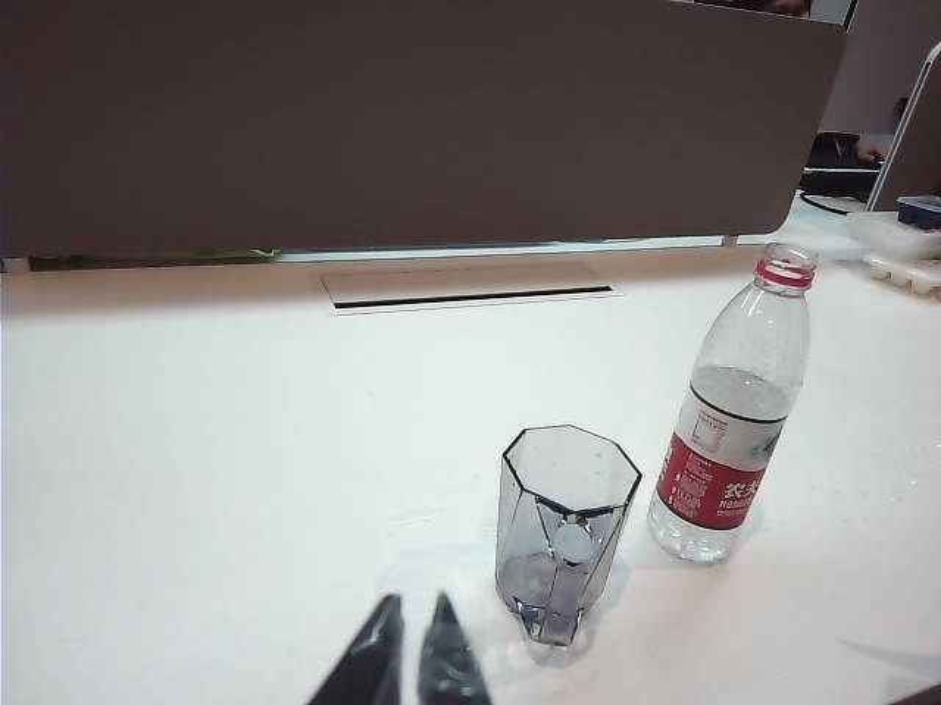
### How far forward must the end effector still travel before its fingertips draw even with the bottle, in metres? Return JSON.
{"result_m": 0.292}

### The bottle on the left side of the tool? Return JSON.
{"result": false}

